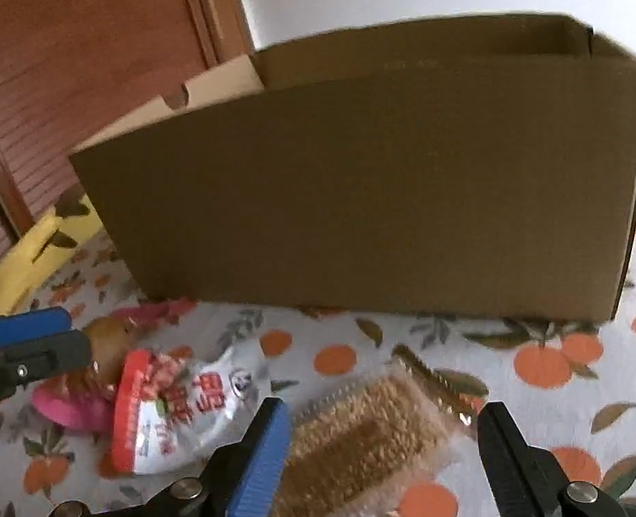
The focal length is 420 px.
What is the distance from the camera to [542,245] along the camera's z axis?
0.155 metres

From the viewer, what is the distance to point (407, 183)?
162mm

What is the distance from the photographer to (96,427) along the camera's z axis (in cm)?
19.4

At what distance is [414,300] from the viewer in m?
0.203

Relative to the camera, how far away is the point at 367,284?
0.680ft

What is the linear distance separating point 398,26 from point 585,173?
263 mm

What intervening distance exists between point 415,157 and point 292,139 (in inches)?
1.99

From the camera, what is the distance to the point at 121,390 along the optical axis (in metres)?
0.193

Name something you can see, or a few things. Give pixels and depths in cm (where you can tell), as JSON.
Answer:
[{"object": "red-and-white pouch", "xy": [182, 408], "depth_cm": 18.7}, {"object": "clear-wrapped brown cake", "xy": [360, 456]}, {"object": "open cardboard box", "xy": [381, 201], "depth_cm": 17.3}]

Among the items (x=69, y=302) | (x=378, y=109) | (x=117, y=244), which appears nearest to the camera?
(x=378, y=109)

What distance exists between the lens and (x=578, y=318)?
0.169 metres

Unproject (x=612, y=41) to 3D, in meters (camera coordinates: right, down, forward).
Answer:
(0.125, -0.103, 0.137)

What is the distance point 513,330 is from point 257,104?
152 millimetres

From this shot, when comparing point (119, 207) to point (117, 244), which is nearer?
point (119, 207)

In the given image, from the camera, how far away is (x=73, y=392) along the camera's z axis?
0.672ft

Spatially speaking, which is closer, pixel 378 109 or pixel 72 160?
pixel 378 109

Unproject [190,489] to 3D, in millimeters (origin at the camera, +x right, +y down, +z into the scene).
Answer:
(-27, 45, 74)

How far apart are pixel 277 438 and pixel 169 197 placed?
0.157 metres
